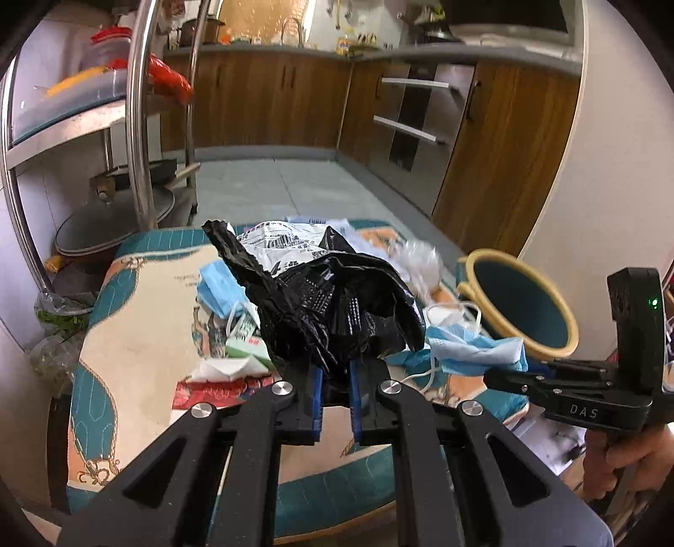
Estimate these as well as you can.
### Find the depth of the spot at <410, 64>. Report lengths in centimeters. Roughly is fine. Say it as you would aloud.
Eighty-two centimetres.

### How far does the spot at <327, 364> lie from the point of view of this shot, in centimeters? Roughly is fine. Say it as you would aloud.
Nine centimetres.

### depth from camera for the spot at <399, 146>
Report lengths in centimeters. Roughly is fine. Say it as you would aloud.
One hundred three centimetres.

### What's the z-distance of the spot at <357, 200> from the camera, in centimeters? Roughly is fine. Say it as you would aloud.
One hundred twenty-one centimetres.

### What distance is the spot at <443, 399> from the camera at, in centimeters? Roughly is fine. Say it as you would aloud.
Twenty-three centimetres.

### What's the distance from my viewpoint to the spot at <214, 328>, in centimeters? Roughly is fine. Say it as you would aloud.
Twenty-six centimetres.

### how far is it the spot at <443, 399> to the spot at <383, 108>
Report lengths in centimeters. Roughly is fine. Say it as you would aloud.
One hundred thirty centimetres.

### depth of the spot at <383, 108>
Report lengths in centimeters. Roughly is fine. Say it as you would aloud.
One hundred eight centimetres.

